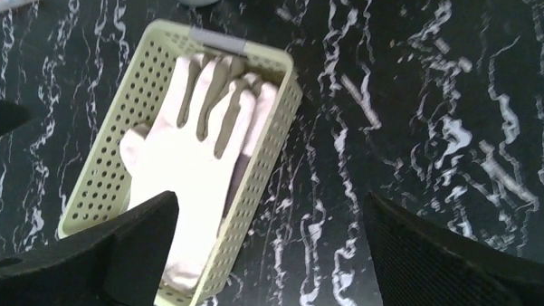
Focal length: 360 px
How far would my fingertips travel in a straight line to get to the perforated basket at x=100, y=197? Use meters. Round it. Approx. 0.39 m
